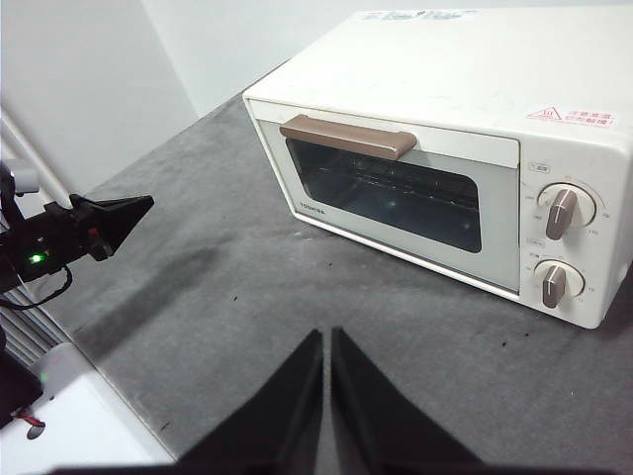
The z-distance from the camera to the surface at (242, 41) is 1.24 metres.
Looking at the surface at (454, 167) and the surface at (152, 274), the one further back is the surface at (152, 274).
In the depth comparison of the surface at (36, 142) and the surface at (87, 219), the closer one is the surface at (87, 219).
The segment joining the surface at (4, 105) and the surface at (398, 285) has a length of 1.31 metres.
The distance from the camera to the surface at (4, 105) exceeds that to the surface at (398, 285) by 0.76 metres.
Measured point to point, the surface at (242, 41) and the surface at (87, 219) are 0.93 metres apart.
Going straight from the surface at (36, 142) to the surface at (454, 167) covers 1.40 metres.
